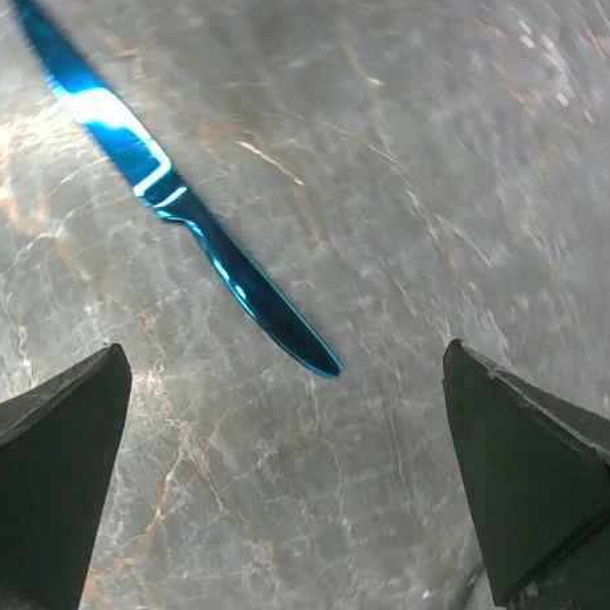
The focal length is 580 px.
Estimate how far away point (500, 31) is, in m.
0.260
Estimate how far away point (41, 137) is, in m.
0.241
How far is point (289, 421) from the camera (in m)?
0.262
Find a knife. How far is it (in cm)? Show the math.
Pixel: (93, 105)
Edges: (17, 14), (318, 373)
Apparent size = √((318 - 17)² + (373 - 14)²) = 468 px
True size ≈ 20.0 cm
Depth = focal length × true size / apparent size = 580 × 20.0 / 468 = 24.8 cm
